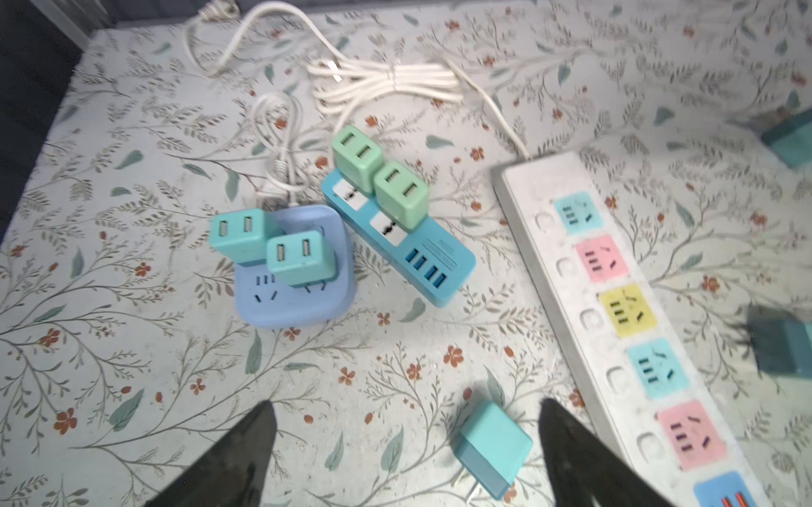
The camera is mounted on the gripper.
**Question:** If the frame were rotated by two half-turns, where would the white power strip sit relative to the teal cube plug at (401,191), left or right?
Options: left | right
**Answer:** right

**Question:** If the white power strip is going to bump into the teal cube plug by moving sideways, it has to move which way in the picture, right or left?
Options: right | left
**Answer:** left

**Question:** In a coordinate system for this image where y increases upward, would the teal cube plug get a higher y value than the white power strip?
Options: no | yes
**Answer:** yes

